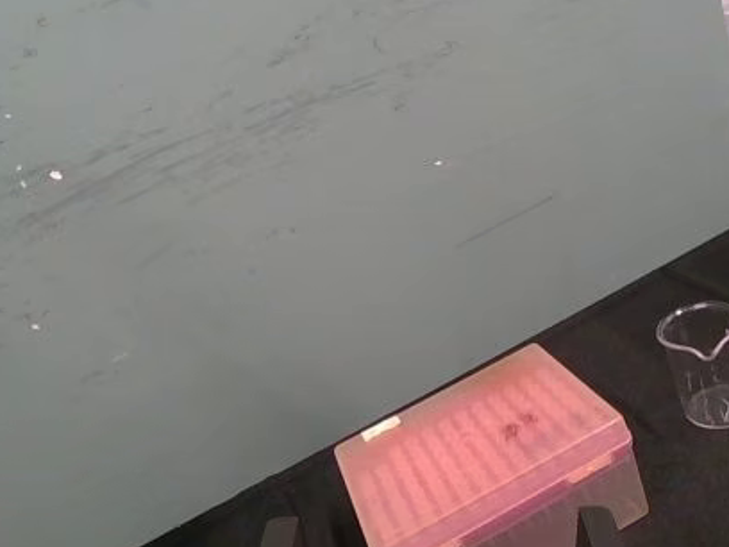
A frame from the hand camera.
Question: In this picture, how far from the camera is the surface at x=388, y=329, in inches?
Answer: Its depth is about 28.0 inches.

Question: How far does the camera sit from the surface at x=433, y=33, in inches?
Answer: The camera is 24.8 inches from the surface at x=433, y=33.

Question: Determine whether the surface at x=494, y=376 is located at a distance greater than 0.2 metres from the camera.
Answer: yes

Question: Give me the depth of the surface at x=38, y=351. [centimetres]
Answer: About 63.6 centimetres.

